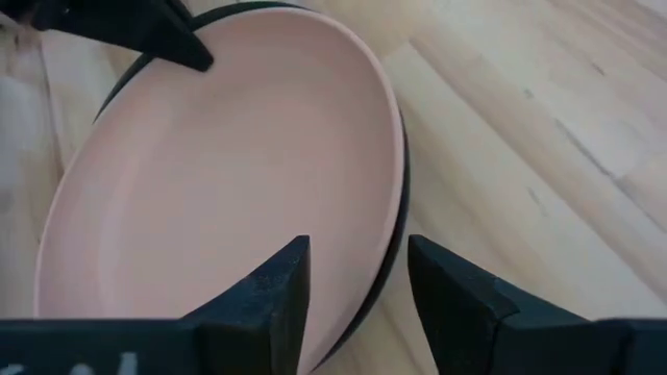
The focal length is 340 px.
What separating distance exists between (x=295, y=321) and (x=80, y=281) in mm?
152

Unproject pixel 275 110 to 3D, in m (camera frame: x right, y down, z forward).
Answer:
(-0.031, -0.044, 0.188)

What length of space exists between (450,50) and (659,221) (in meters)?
0.123

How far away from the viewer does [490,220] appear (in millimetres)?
154

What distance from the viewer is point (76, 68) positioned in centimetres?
29.8

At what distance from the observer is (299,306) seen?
0.274 feet

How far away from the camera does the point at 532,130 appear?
0.527ft

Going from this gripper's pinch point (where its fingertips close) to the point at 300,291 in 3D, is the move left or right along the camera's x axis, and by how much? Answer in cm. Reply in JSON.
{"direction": "left", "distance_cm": 1.8}

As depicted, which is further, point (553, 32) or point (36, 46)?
point (36, 46)

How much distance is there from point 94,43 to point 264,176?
0.243m

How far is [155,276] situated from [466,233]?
160 mm

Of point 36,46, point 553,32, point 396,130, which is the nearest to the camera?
point 396,130

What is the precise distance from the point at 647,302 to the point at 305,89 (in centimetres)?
17.2

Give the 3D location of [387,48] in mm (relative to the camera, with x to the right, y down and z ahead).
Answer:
(34, -84, 201)

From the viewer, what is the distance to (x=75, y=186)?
0.183 meters

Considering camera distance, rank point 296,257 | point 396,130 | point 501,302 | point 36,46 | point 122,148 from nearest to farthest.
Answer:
point 501,302
point 296,257
point 396,130
point 122,148
point 36,46

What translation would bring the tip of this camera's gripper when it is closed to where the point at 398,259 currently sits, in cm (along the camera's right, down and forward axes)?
(2.2, 1.5, 5.3)

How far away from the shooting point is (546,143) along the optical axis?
15.7cm

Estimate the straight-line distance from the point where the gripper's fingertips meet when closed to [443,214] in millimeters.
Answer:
69

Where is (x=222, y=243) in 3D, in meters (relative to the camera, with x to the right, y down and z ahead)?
(-0.058, 0.029, 0.182)

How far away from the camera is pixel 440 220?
0.161 meters

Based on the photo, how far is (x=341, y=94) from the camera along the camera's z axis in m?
0.160

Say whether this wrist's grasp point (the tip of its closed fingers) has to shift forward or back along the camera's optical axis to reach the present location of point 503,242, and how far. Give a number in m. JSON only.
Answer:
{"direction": "forward", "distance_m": 0.041}

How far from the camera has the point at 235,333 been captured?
4.4 cm

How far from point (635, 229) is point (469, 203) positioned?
2.51 inches

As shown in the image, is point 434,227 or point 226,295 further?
point 434,227

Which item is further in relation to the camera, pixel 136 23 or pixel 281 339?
pixel 136 23
